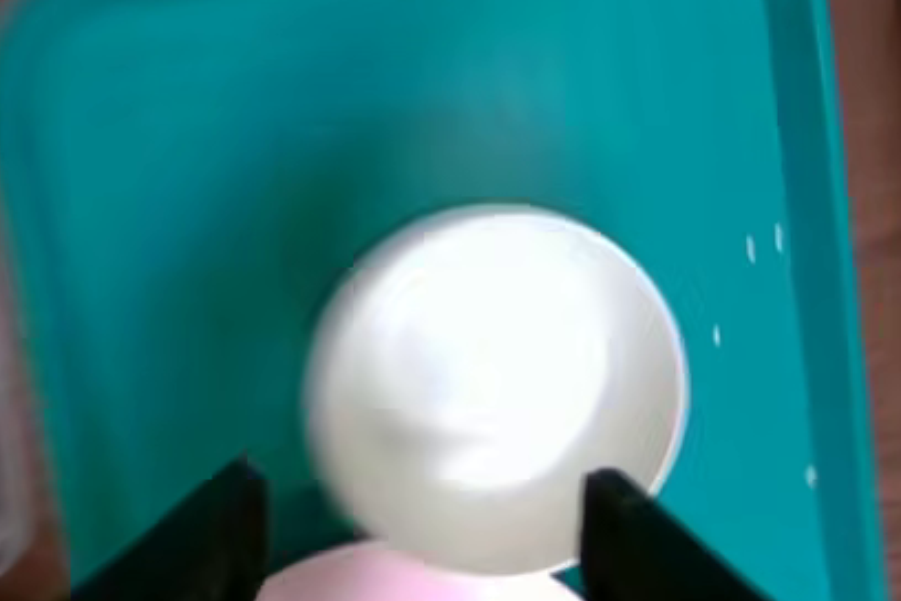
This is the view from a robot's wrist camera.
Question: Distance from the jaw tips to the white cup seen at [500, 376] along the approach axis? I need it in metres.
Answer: approx. 0.138 metres

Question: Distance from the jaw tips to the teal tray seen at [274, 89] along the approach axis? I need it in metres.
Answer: approx. 0.195 metres

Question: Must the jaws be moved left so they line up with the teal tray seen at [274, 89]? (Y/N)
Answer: Y

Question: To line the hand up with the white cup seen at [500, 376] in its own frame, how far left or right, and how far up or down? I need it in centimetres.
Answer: 2.7 centimetres to the right, then 8.3 centimetres down

